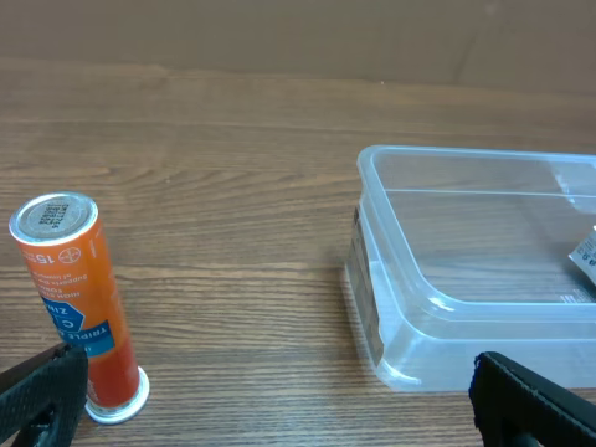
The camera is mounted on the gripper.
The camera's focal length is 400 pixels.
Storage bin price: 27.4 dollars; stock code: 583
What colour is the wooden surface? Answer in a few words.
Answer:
Greyish brown
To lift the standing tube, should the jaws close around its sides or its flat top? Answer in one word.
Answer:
Sides
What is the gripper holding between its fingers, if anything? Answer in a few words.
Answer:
Nothing, it's open
As seen in the photo, which lies farther from the camera: point (432, 416) or point (456, 70)?
Answer:
point (456, 70)
Work out how far point (175, 390) is from the camera's viewpoint. (Unit: inches) A rough figure will do. Leave out the unit.
Answer:
9
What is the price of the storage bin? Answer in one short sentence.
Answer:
The storage bin costs 27.4 dollars.
Farther one, point (188, 370) or the orange tube near (76, 298)?
Answer:
point (188, 370)
